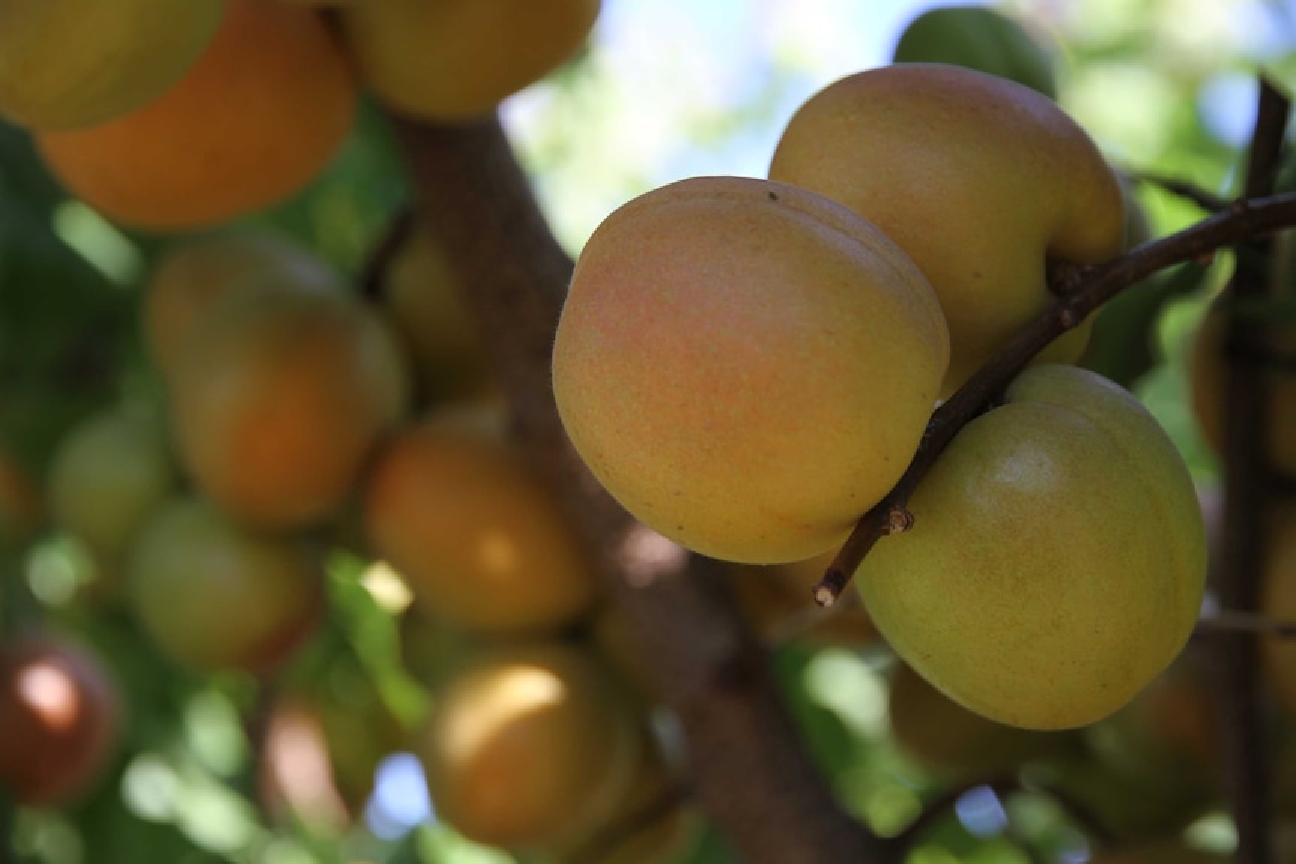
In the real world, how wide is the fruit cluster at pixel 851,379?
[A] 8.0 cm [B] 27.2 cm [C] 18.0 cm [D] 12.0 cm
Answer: [A]
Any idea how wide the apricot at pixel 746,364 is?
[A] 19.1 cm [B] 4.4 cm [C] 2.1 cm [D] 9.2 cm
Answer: [B]
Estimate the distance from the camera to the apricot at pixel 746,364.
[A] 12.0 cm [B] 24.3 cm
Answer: [B]
